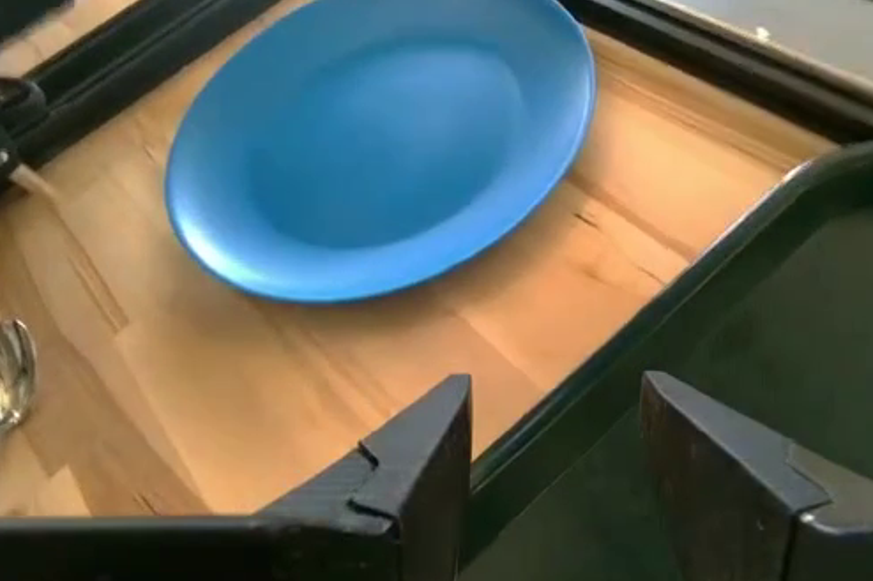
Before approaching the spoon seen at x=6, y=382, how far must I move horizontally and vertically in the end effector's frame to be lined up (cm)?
27.2 to the left and 8.9 down
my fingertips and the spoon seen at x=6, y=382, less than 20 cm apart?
No
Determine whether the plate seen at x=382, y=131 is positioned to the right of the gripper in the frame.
No
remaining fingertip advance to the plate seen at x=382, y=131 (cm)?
25.3
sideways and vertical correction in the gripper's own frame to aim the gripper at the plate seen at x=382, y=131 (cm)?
8.3 to the left and 2.9 up
